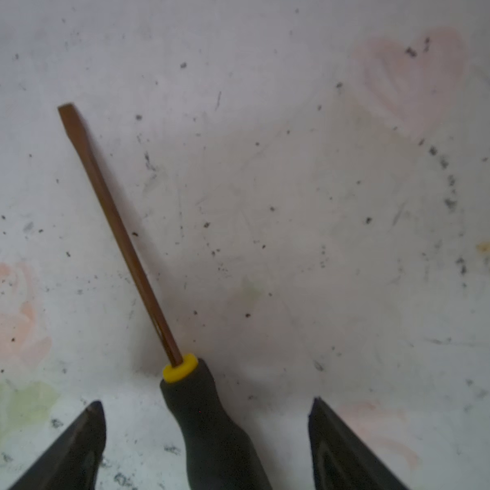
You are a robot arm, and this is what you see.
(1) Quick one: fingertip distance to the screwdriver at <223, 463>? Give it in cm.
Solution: 1.8 cm
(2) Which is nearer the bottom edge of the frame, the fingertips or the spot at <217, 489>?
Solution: the spot at <217, 489>
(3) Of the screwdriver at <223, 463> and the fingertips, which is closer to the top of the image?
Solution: the fingertips
